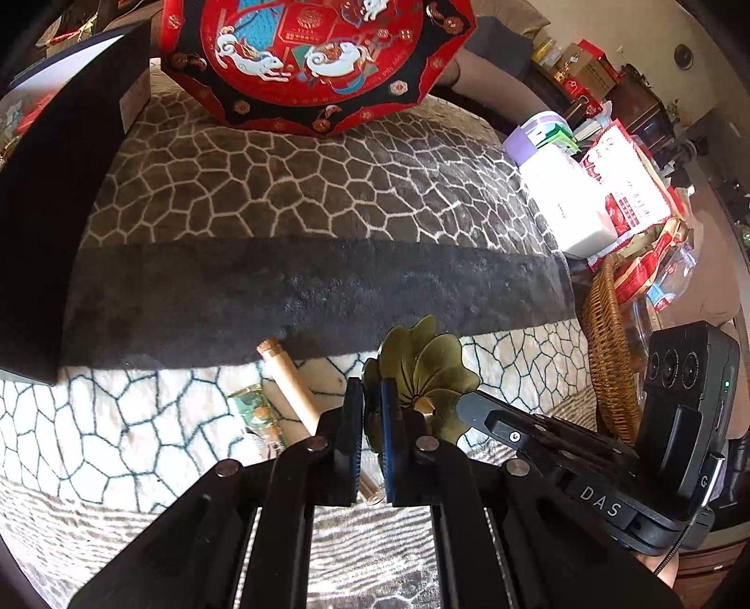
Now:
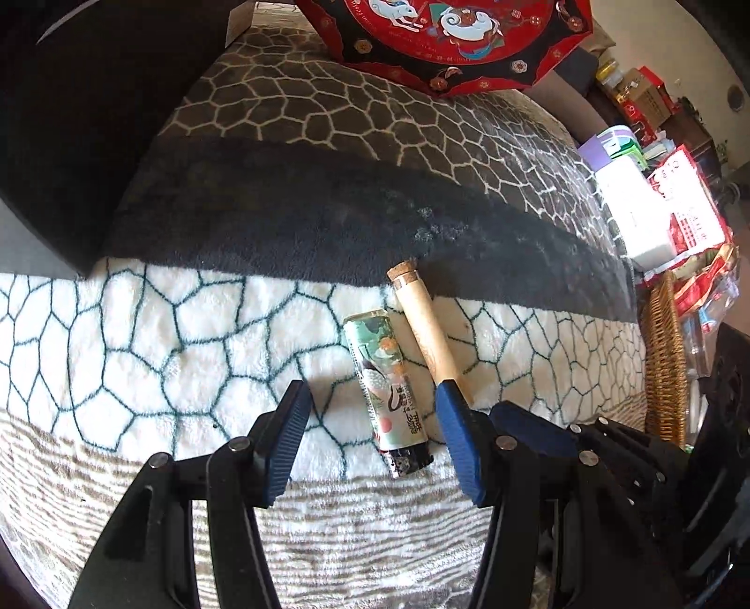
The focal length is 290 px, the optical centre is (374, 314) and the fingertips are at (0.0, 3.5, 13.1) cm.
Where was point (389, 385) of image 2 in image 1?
[266, 444]
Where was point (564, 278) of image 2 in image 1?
[466, 302]
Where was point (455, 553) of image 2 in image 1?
[366, 566]
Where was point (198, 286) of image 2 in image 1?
[128, 383]
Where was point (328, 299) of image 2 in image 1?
[216, 380]
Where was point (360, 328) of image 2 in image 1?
[237, 403]
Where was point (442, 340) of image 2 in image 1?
[306, 401]
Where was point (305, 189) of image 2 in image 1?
[189, 286]
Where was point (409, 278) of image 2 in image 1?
[273, 353]
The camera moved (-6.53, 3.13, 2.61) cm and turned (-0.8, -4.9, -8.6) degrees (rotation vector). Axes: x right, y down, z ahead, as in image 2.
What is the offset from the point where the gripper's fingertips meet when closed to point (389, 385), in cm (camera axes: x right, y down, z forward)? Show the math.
Match in image 1: (266, 444)
Lens distortion: too large to triangulate
Depth ≈ 12.5 cm
Right of the camera = (x - centre x) * depth / focal length = (389 - 374) * 12.5 / 290 = 0.6 cm
Down from the camera = (y - centre y) * depth / focal length = (385 - 314) * 12.5 / 290 = 3.1 cm
Offset = (right, down, depth) - fingertips = (0.6, 3.1, 12.5) - (0.0, 3.5, 13.1) = (0.6, -0.4, -0.6) cm
Would the fingertips close on that exact spot? yes
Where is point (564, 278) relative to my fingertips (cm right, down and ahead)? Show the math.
Match in image 1: (466, 302)
Lens distortion: too large to triangulate
Depth ≈ 21.8 cm
Right of the camera ≈ 17.0 cm
Down from the camera ≈ -3.2 cm
Offset = (right, down, depth) - fingertips = (17.0, -3.2, 21.8) - (0.0, 3.5, 13.1) = (17.0, -6.7, 8.7) cm
Would the fingertips close on that exact spot? no
